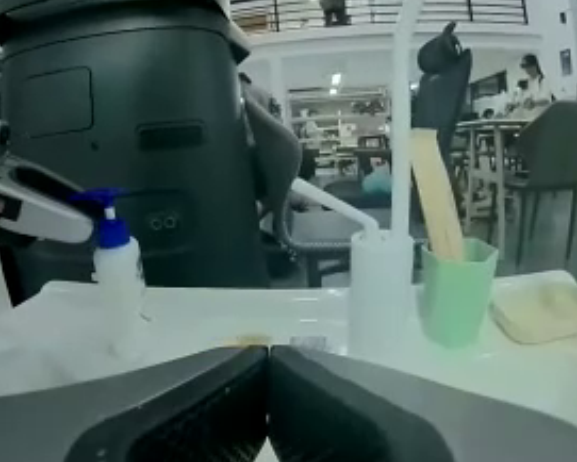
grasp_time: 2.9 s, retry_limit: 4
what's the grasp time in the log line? 2.9 s
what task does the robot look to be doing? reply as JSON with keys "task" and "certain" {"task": "handling or arranging toiletry-style items on a white surface", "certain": false}
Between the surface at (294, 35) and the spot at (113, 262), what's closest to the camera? the spot at (113, 262)
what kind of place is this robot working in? It's a large, open indoor space with tables, chairs and shelving in the background.
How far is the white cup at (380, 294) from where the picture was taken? 0.276 meters
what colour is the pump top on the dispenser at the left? The pump top is blue.
